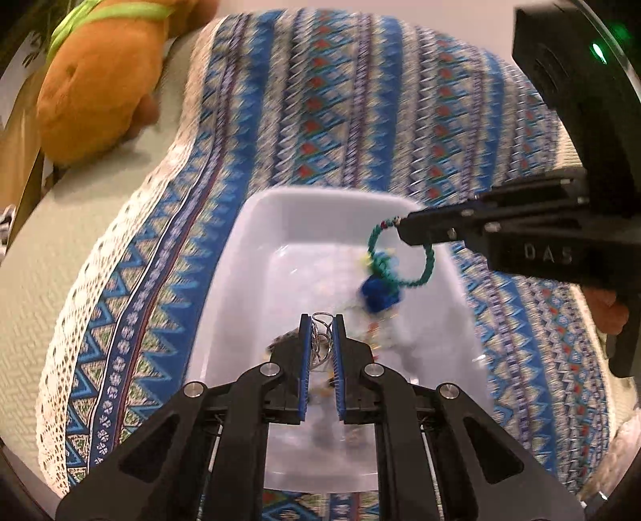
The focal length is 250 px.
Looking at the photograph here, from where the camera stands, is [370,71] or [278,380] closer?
[278,380]

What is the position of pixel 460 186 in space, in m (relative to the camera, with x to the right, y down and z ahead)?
(0.246, -0.132, 0.369)

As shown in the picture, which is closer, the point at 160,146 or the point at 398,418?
the point at 398,418

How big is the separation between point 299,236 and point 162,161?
246mm

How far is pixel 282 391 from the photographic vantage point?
0.231ft

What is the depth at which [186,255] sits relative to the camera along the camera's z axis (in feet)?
0.812

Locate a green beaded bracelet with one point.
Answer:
(417,277)

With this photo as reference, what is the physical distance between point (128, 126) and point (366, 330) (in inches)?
15.40

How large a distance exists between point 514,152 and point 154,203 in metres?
0.606

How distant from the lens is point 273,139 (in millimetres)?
338

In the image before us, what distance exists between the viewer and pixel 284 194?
0.279 m

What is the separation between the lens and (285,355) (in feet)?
0.288

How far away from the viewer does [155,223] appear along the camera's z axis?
0.245 m

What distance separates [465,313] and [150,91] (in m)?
0.460

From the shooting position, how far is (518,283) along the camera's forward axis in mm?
294

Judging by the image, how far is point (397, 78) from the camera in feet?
0.971

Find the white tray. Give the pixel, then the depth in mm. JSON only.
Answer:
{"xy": [257, 225], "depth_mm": 268}

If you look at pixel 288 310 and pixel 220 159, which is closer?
pixel 288 310

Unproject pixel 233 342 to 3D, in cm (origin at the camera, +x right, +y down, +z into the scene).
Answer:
(-6.9, 6.5, 18.2)
